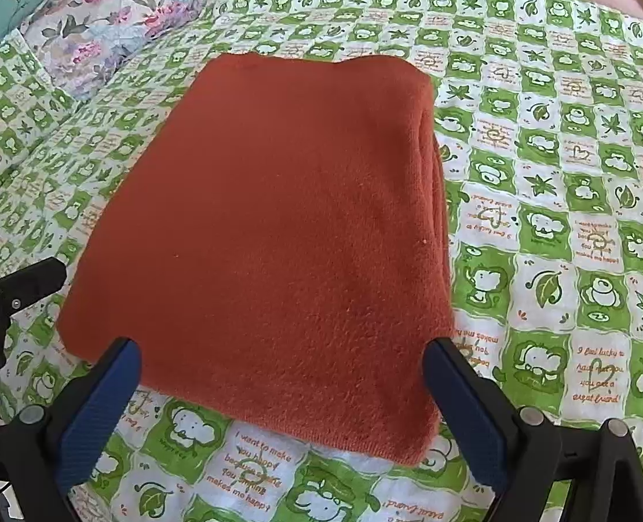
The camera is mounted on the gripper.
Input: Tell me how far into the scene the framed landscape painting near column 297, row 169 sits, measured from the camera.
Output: This photo doesn't show any framed landscape painting.
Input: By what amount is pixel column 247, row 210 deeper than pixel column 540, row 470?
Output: Pixel column 247, row 210 is 6 inches farther back.
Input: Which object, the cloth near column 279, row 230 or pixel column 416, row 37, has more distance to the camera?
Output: Pixel column 416, row 37, by depth.
